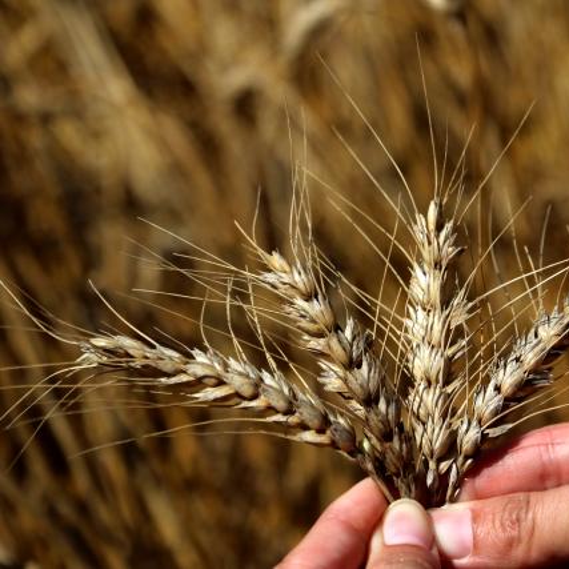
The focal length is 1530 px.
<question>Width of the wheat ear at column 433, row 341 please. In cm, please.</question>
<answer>1.4 centimeters</answer>
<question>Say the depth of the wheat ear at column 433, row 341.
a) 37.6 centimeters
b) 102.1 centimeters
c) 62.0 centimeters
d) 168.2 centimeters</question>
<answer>a</answer>
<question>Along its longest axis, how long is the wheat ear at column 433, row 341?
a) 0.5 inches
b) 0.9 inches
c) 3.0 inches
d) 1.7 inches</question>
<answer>c</answer>
